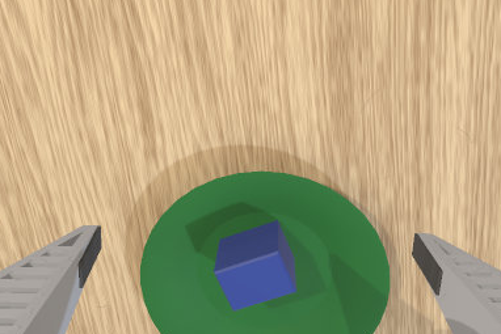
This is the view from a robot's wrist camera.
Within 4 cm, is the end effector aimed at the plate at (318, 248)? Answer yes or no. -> no
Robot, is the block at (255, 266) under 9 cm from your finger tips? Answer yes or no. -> no
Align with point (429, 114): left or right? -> right
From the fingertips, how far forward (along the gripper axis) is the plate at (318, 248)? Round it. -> 14 cm
